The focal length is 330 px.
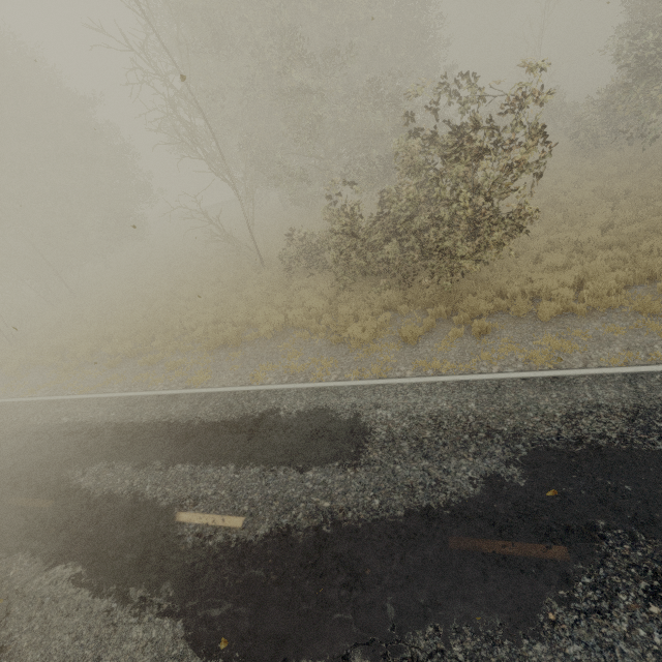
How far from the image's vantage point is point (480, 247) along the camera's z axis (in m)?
8.95

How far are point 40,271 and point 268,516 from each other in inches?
985

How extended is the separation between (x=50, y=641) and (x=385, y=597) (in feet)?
17.3

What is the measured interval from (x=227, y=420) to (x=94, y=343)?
10578 millimetres

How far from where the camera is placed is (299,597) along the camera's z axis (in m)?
4.76

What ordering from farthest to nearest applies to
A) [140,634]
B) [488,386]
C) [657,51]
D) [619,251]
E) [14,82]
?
[14,82] → [657,51] → [619,251] → [488,386] → [140,634]

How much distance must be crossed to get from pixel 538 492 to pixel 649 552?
127cm

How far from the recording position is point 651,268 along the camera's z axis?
354 inches

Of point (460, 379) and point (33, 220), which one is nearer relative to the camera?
point (460, 379)

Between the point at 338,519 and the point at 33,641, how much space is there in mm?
5127

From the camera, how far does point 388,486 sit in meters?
5.79

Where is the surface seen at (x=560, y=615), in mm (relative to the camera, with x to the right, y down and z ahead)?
(2717, 3380, 3926)

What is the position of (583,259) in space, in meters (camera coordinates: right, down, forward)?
(8.20, -2.33, 10.73)

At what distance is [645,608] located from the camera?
12.4ft

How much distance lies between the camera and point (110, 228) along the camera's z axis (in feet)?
76.9

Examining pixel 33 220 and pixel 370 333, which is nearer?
pixel 370 333

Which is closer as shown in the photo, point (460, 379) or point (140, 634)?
point (140, 634)

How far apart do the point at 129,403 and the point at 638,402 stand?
1250 centimetres

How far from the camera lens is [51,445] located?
9.33m

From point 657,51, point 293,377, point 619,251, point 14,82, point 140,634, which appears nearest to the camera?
point 140,634

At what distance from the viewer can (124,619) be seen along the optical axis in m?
5.12

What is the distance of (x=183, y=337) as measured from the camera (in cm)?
1338
